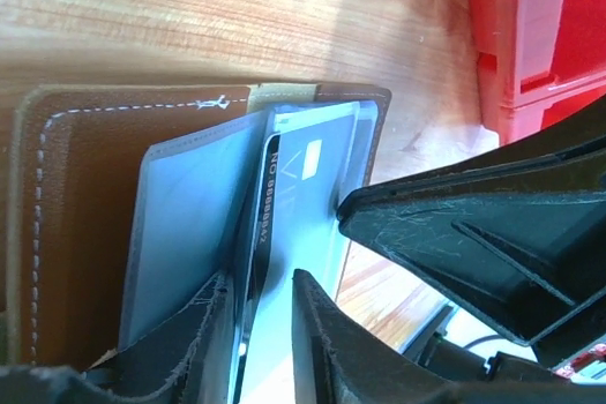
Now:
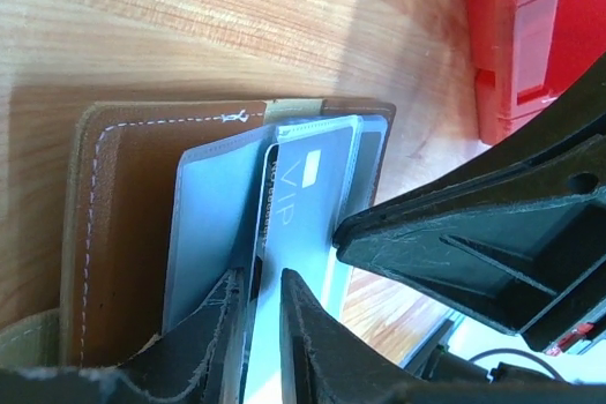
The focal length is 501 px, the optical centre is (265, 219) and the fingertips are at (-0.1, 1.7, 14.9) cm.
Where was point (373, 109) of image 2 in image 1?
[368, 94]
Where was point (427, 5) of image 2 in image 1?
out of view
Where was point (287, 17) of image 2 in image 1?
[248, 12]
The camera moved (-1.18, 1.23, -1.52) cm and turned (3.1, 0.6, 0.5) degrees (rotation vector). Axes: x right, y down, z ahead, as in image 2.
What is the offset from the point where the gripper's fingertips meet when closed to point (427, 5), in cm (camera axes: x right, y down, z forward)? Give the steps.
Match in image 1: out of view, so can't triangulate
Depth by eye ≈ 21.6 cm
Right of the camera = (x - centre x) · depth / focal length = (427 - 265) · 21.6 / 501 = 7.0 cm
Down from the camera = (y - centre y) · depth / focal length = (5 - 219) · 21.6 / 501 = -9.2 cm
Offset = (right, down, depth) - fingertips = (7.0, -9.2, 21.6) - (-0.1, 1.7, 14.9) = (7.1, -10.9, 6.7) cm
Would closing now pinch that exact spot? no
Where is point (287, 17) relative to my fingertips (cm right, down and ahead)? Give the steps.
Match in image 1: (248, 12)
Lens distortion: small
Corrected for the turn = (248, 12) rotated by (-3.1, -0.6, -0.5) degrees = (241, 43)
Parallax in x = 241 - 287 = -46 px
Pixels from centre = 241 - 265 = -24 px
Depth = (focal length · move right - pixels from centre · move ahead) / parallax = (501 · (-1.18) - (-24) · (-1.52)) / (-46) = (-591.18 - 36.48) / (-46) = -627.66 / (-46) = 13.6 cm
Right of the camera = (x - centre x) · depth / focal length = (287 - 265) · 13.6 / 501 = 0.6 cm
Down from the camera = (y - centre y) · depth / focal length = (17 - 219) · 13.6 / 501 = -5.5 cm
Offset = (right, down, depth) - fingertips = (0.6, -5.5, 13.6) - (-0.1, 1.7, 14.9) = (0.7, -7.2, -1.3) cm
Would closing now pinch that exact spot? no
